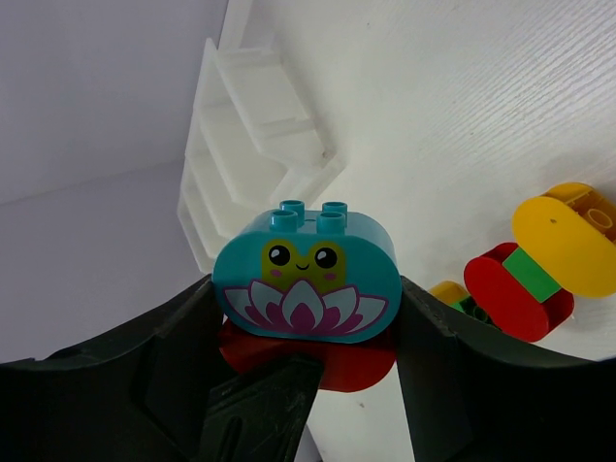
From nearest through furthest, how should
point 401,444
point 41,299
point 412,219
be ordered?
point 412,219
point 401,444
point 41,299

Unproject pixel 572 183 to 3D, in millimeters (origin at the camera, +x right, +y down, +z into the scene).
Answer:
(151, -27, 217)

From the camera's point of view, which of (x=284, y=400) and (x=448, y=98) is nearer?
(x=284, y=400)

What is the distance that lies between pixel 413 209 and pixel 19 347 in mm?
745

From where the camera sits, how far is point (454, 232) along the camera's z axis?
30.2 cm

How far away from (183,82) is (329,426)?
0.657m

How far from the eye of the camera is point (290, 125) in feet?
1.301

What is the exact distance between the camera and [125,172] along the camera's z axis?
847mm

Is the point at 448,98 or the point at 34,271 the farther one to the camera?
the point at 34,271

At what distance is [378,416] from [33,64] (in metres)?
0.650

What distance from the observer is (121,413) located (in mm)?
68

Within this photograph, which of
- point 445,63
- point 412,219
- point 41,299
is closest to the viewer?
point 445,63

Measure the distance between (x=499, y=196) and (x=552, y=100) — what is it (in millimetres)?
69

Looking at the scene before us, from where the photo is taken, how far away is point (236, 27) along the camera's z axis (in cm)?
50.2

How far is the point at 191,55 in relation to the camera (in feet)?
1.989

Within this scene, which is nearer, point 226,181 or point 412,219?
point 412,219

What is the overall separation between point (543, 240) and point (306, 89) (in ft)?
0.945

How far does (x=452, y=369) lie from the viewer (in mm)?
81

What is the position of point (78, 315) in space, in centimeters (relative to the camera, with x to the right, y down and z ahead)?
(-44.6, 16.5, 73.1)

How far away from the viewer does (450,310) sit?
103 millimetres

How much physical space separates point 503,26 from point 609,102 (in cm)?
7.3

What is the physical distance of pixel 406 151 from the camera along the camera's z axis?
318mm

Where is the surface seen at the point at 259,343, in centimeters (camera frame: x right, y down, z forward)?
(-1.7, 3.8, 13.1)
